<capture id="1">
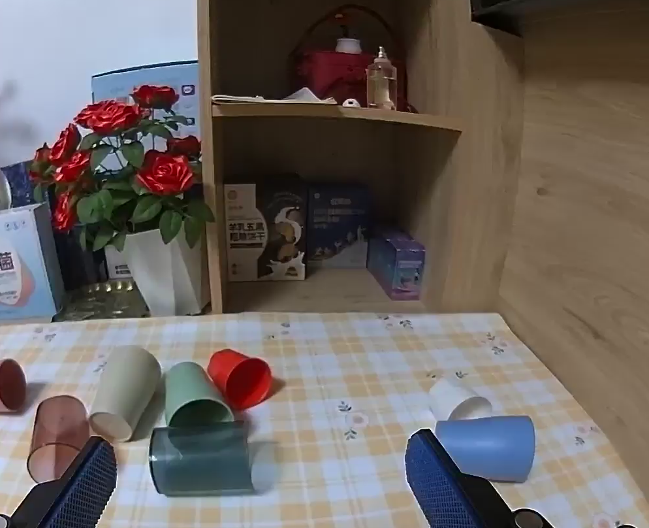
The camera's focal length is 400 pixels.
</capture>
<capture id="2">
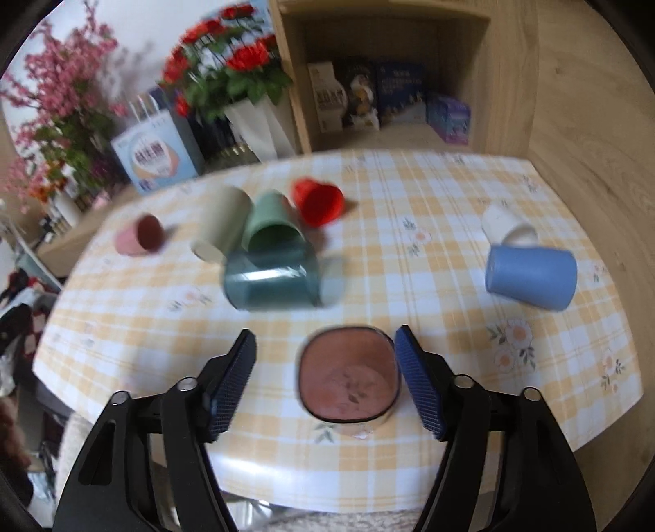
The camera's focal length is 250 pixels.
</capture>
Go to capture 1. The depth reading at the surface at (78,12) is 0.73 metres.
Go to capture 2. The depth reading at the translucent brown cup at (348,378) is 0.13 metres.
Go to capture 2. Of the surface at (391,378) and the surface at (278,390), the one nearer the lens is the surface at (391,378).
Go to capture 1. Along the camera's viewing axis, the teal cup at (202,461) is 0.31 metres out.
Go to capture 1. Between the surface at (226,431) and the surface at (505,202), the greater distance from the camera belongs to the surface at (505,202).
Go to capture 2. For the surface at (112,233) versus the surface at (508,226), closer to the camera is the surface at (508,226).
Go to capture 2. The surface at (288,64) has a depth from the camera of 0.35 metres.
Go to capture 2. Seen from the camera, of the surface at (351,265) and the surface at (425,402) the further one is the surface at (351,265).
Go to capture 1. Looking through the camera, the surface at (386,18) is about 0.85 metres away.
